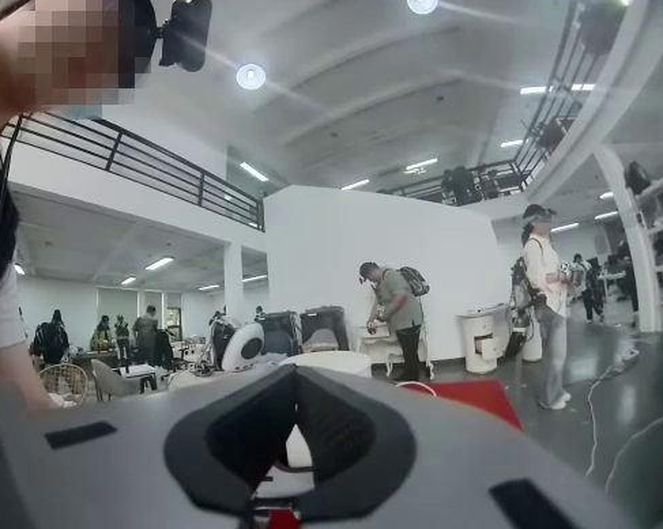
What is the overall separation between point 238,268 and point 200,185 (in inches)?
61.42

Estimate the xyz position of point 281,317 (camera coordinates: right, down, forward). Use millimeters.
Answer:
(-714, 767, 2836)

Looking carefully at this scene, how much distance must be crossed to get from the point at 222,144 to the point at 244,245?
2200 millimetres

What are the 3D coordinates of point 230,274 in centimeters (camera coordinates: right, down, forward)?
(-166.3, 15.7, 315.0)

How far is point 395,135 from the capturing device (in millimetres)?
4997

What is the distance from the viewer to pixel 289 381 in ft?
0.29

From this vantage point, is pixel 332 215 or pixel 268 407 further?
pixel 332 215

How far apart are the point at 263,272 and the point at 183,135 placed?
10.688 ft

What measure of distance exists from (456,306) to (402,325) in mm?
887

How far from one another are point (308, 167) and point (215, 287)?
4.22m

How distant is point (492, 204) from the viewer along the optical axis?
141.89 inches

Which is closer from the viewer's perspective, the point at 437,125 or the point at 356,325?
the point at 356,325

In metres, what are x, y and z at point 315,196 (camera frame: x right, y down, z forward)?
(-0.281, -1.238, 3.622)

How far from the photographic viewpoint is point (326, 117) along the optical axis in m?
4.30

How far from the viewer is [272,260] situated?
144.53 inches

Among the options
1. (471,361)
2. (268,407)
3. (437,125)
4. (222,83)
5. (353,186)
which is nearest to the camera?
(268,407)

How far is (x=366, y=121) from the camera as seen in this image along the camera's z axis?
4546 millimetres

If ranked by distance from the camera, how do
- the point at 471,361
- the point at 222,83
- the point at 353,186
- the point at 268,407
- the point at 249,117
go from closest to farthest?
the point at 268,407, the point at 471,361, the point at 222,83, the point at 249,117, the point at 353,186

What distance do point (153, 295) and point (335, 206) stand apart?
5050 millimetres

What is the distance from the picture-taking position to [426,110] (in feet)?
13.87

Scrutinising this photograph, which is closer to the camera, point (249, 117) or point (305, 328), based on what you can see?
point (305, 328)

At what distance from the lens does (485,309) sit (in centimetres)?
228.1

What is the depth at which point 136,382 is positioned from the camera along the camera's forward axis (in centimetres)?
112.0
